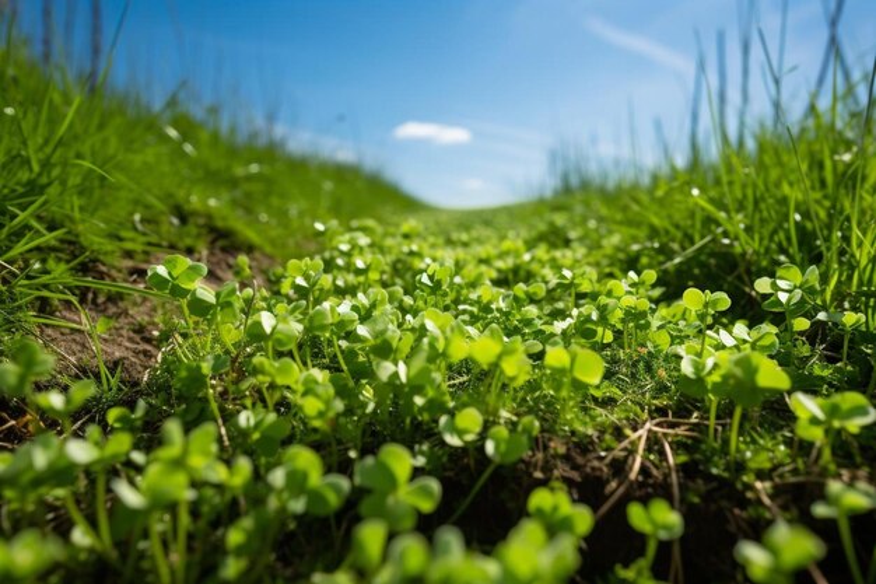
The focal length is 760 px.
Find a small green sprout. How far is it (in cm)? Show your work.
Location: (746, 385)
Edges: (731, 465), (759, 353)
Apparent size = sqrt((759 - 731)^2 + (465 - 353)^2) = 115 px
Physical size ≈ 4.6 cm
Distance from the camera = focal length * physical size / apparent size = 760 * 4.6 / 115 = 30.4 cm
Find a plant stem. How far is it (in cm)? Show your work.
Location: (102, 511)
Edges: (98, 471), (109, 553)
Apparent size = sqrt((109 - 98)^2 + (553 - 471)^2) = 83 px
Physical size ≈ 2.9 cm
Distance from the camera = focal length * physical size / apparent size = 760 * 2.9 / 83 = 26.6 cm
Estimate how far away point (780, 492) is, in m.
0.31
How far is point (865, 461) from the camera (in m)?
0.32
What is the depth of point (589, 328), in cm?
40.5
